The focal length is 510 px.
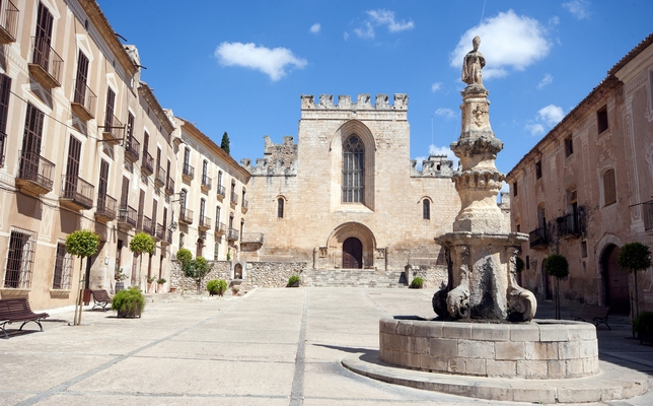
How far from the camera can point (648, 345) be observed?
10.6 m

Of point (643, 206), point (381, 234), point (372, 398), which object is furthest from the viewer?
point (381, 234)

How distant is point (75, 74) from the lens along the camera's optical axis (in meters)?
14.4

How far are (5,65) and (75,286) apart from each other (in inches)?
262

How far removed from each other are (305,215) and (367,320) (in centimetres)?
2257

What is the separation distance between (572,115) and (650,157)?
520 centimetres

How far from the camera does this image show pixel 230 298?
20516 millimetres

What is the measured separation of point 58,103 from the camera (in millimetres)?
13492

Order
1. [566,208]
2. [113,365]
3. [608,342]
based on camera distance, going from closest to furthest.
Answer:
[113,365] < [608,342] < [566,208]

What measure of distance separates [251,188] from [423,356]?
3155 cm

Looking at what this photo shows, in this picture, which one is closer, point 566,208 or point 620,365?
point 620,365

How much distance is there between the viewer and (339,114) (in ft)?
123

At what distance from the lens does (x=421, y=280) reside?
1093 inches

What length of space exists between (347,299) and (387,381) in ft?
46.9

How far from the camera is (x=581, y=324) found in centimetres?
666

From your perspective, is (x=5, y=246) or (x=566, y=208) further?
(x=566, y=208)

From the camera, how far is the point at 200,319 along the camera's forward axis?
1302cm

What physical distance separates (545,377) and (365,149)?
32728 mm

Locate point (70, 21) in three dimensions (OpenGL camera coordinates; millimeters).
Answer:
(-6995, 4945, -14039)

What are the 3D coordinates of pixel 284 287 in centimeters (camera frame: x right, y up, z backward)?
(-225, -453, -2748)

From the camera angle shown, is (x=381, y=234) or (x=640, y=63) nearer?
(x=640, y=63)

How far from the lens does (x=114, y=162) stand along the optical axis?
57.5ft

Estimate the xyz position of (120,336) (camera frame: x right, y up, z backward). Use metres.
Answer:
(-3.82, -2.47, -9.51)
